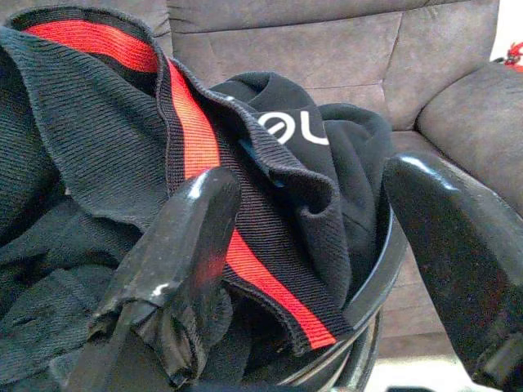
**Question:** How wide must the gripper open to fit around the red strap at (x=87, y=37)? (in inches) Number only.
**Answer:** 0.4

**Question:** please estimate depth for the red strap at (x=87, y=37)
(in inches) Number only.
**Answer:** 5.0

